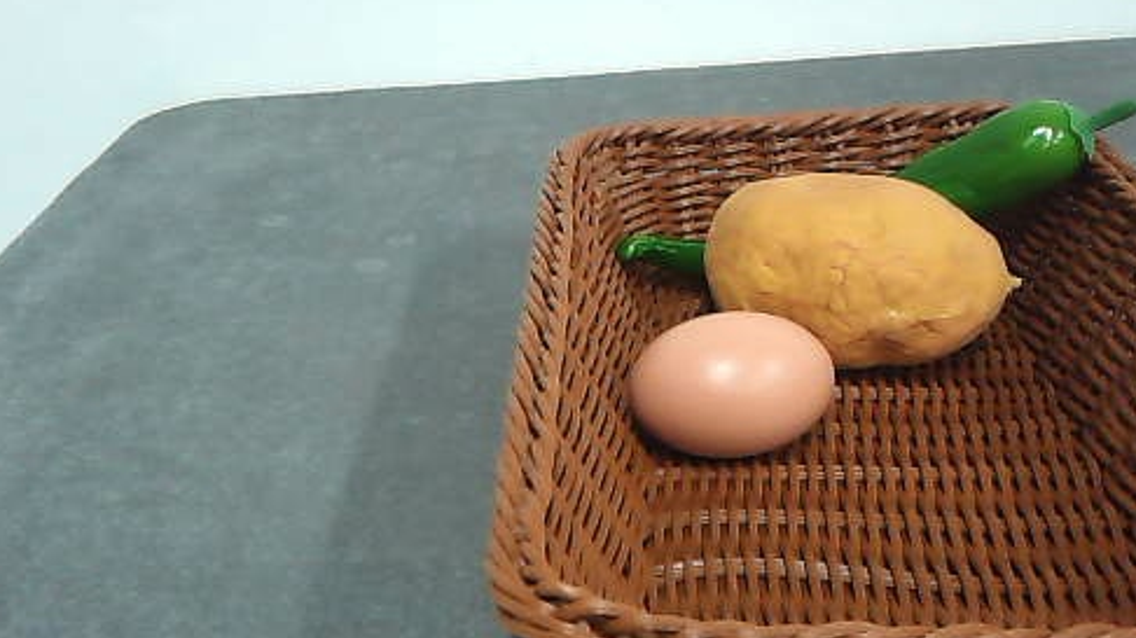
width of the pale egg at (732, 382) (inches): 2.4
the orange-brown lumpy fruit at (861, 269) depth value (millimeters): 321
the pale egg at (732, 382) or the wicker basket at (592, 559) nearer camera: wicker basket
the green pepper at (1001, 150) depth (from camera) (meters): 0.361
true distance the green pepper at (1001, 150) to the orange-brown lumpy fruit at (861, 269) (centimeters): 8.7
